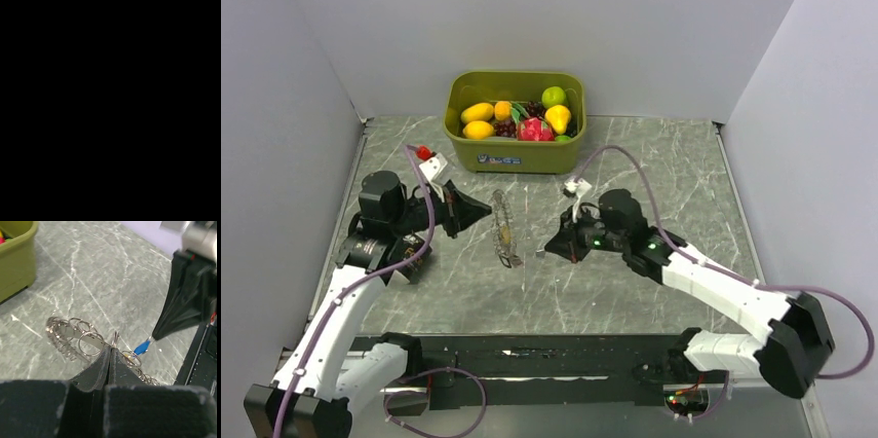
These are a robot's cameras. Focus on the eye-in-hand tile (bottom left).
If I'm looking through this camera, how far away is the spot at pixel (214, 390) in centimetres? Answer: 45.5 centimeters.
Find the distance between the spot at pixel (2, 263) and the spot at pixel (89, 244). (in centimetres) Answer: 36.2 centimeters.
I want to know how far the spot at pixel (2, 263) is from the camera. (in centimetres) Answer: 35.7 centimeters.
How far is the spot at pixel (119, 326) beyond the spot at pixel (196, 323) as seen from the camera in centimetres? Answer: 22.8 centimeters.
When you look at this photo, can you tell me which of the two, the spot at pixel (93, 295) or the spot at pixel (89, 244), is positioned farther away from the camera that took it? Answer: The spot at pixel (89, 244).
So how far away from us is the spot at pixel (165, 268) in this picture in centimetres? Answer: 67.7 centimeters.
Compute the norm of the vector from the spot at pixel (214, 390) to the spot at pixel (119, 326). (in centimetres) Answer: 30.8 centimeters.
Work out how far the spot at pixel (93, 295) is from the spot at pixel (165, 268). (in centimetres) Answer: 33.5 centimeters.
